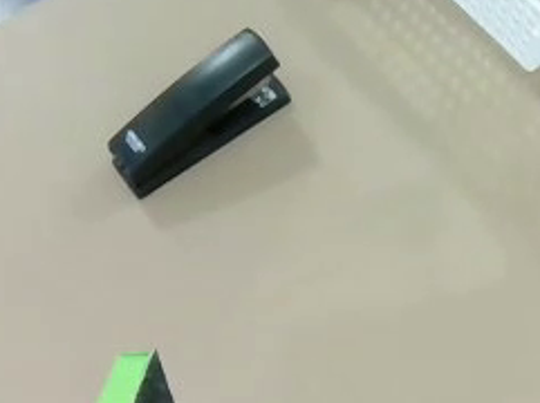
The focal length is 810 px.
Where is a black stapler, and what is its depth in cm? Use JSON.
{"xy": [229, 92], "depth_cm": 47.8}
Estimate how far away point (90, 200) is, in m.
0.49
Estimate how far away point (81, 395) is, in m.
0.43
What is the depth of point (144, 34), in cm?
55.8
